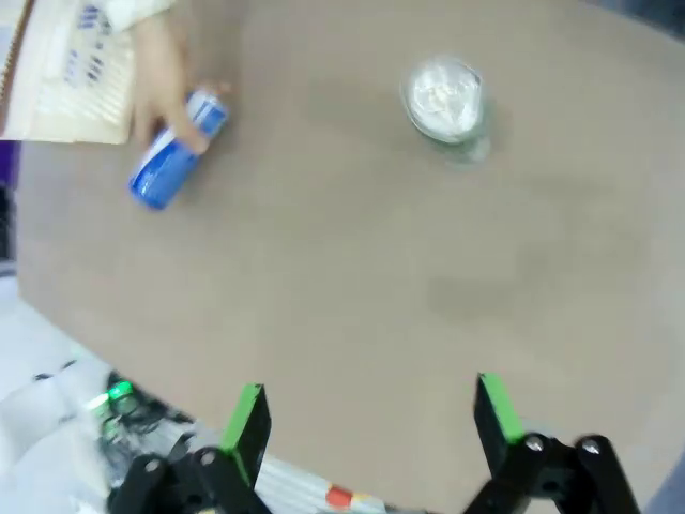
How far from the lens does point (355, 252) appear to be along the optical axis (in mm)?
386

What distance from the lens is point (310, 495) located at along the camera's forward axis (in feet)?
1.99

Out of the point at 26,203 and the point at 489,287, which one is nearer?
the point at 489,287

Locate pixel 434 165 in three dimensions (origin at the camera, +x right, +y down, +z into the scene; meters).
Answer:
(0.086, -0.092, 0.349)

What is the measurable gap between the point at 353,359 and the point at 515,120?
290 mm

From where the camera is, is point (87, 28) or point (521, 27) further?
point (87, 28)

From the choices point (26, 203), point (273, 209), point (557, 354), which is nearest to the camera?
point (557, 354)

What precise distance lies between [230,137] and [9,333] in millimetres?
1573

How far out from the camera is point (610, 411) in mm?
321

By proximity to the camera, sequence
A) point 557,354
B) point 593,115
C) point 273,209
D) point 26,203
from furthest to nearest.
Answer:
1. point 26,203
2. point 273,209
3. point 557,354
4. point 593,115

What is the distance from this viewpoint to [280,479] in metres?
0.62

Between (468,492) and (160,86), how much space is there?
22.15 inches

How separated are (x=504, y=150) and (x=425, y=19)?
153 millimetres

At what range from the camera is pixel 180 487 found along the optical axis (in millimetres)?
87

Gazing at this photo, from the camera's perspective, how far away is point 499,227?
1.108 feet

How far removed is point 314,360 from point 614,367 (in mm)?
326

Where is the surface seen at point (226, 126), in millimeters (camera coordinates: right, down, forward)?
(-133, -157, 415)

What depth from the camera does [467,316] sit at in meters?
0.36

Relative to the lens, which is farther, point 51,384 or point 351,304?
point 51,384

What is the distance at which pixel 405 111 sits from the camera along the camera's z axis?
349mm

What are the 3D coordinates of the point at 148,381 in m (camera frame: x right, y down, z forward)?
(-0.295, 0.180, 0.521)

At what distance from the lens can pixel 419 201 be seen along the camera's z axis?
0.36m

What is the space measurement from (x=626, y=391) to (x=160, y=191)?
21.49 inches
